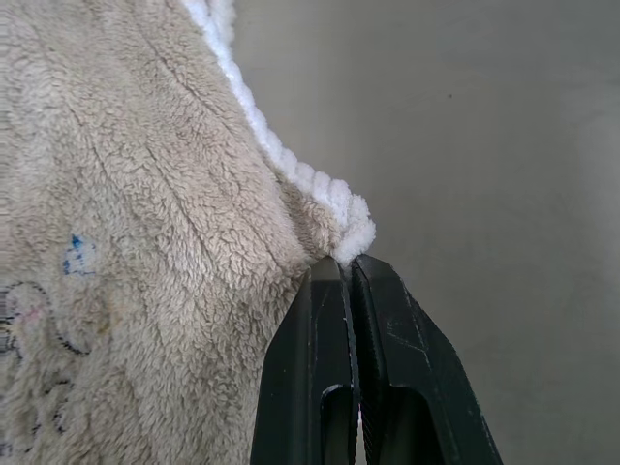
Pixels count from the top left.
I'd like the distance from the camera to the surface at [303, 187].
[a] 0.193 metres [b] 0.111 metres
[b]
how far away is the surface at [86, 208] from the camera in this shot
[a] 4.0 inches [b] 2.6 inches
[a]
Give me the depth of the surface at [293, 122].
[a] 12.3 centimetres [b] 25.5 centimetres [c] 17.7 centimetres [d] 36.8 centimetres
[a]
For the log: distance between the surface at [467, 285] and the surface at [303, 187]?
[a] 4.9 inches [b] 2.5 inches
[b]
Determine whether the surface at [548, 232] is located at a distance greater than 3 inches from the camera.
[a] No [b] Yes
[b]
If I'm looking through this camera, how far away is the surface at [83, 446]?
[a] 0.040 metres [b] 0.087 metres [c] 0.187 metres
[b]
